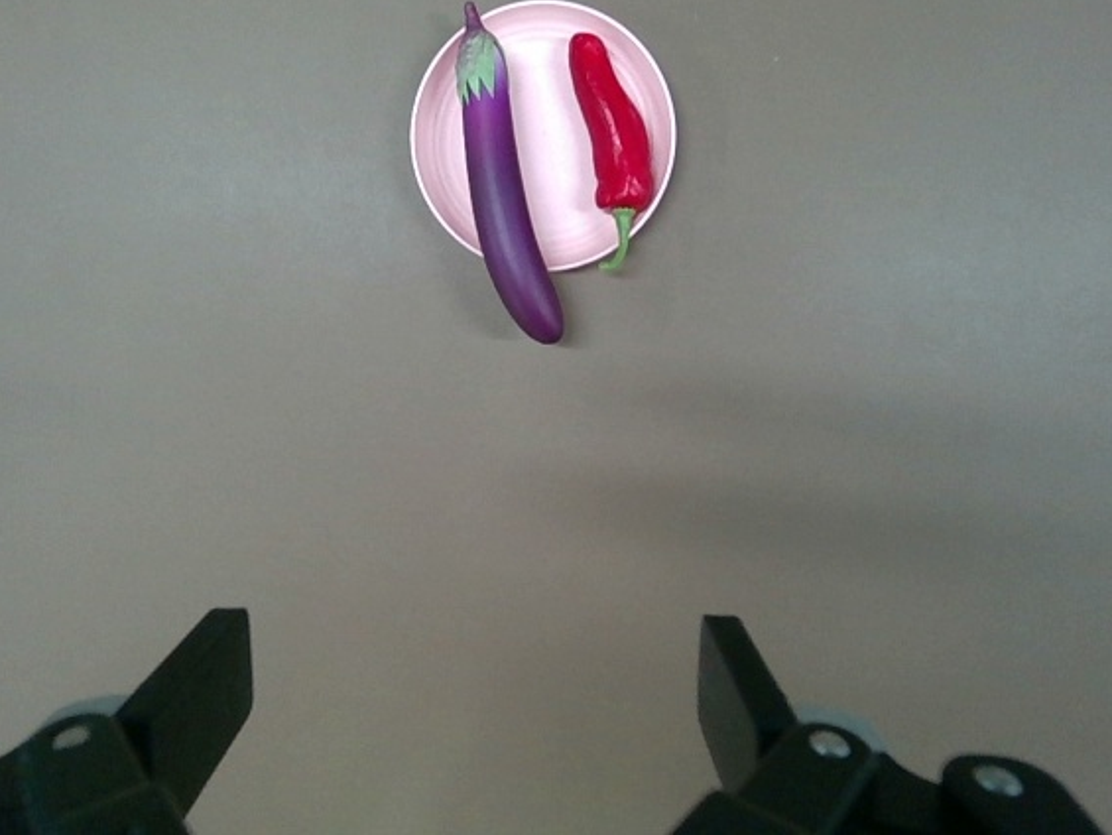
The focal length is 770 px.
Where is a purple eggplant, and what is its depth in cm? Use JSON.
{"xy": [502, 219], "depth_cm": 54.0}
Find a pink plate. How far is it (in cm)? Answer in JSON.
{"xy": [577, 233], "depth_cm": 59.1}
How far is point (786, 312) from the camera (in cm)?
60.1
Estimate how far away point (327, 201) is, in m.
0.60
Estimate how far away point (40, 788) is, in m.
0.09
